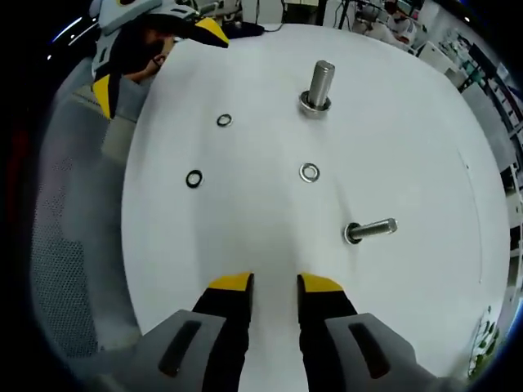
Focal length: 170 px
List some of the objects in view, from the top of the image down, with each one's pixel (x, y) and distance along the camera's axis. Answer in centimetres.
- silver metal bolt: [315, 103], 15.5 cm
- silver metal washer: [306, 109], 16.0 cm
- silver metal washer: [225, 120], 17.4 cm
- silver metal washer: [309, 172], 15.5 cm
- silver metal bolt: [354, 233], 12.6 cm

